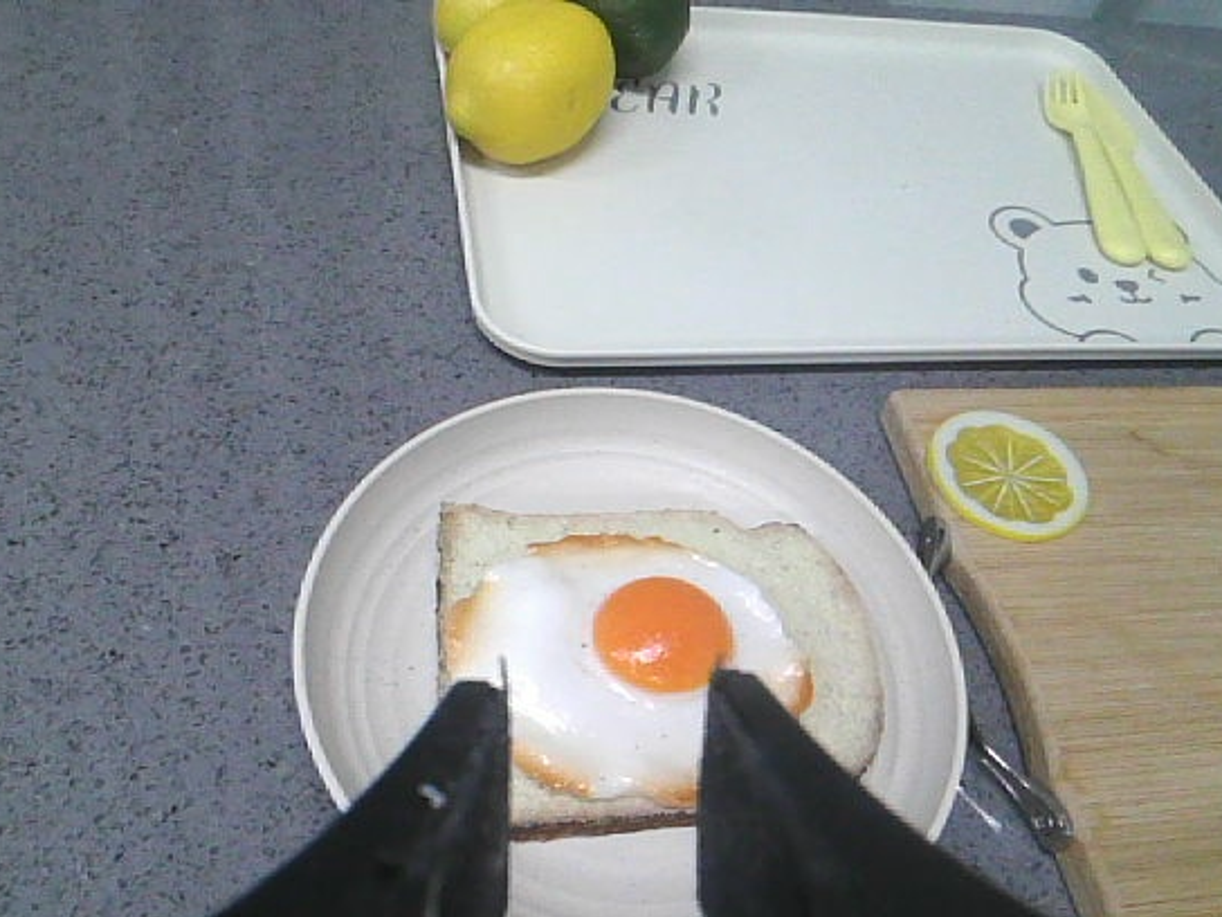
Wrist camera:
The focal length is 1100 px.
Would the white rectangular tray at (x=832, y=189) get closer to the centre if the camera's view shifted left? no
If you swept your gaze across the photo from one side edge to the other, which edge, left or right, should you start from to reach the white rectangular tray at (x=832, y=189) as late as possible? left
